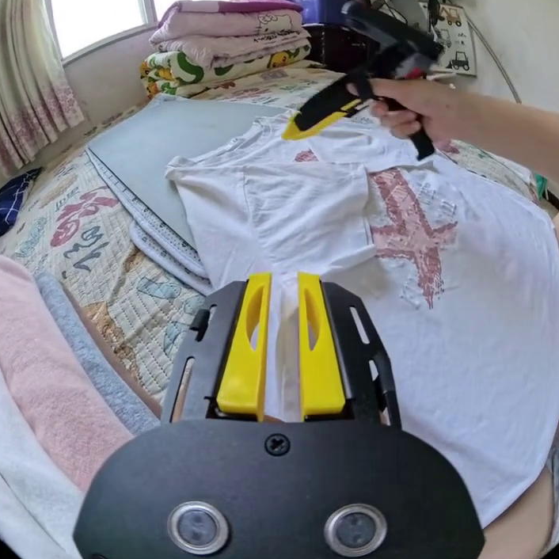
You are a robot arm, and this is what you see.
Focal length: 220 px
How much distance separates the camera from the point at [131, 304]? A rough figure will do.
26 centimetres.
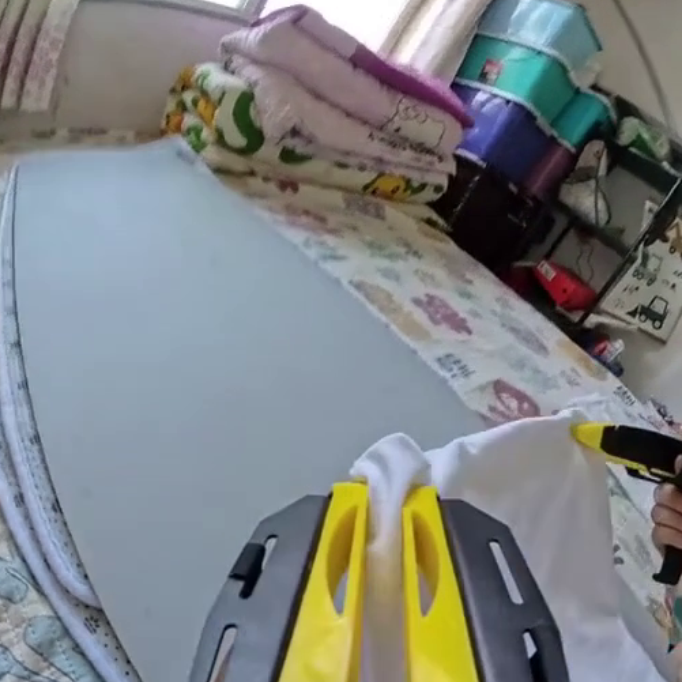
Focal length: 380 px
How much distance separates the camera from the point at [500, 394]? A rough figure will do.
64 centimetres.
